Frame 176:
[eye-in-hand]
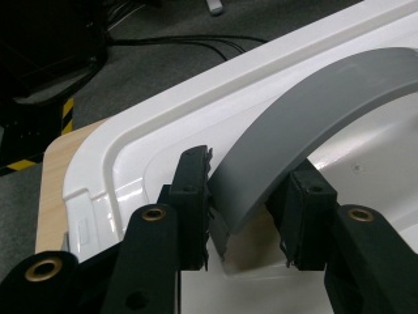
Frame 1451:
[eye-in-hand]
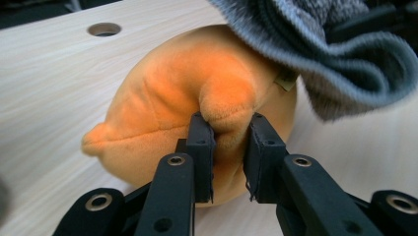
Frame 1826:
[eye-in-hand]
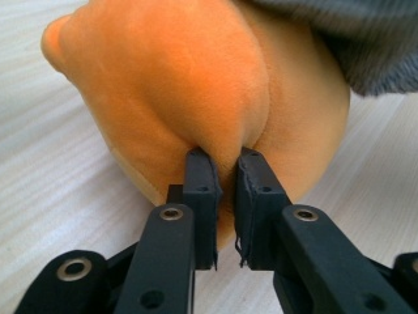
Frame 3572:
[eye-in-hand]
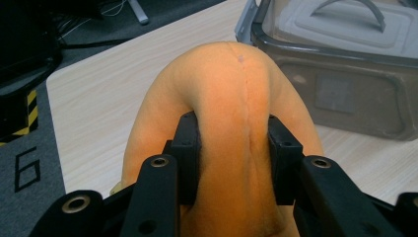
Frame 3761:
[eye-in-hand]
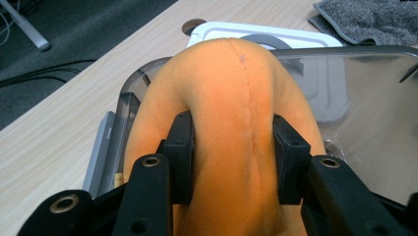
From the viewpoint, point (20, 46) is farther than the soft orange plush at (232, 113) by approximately 1.28 m.
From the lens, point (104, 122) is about 0.17 m away.
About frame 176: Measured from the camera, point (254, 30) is 1.37 m away.
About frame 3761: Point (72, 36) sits 1.38 m from the camera.
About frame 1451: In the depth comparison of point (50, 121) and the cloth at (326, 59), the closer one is the cloth at (326, 59).
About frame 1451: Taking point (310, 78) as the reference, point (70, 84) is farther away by 0.13 m.
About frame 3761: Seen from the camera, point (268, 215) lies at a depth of 0.08 m.
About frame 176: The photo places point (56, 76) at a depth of 1.48 m.
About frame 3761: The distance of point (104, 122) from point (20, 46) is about 1.70 m.
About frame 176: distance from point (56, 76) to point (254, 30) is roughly 1.03 m
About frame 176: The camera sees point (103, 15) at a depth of 1.68 m.
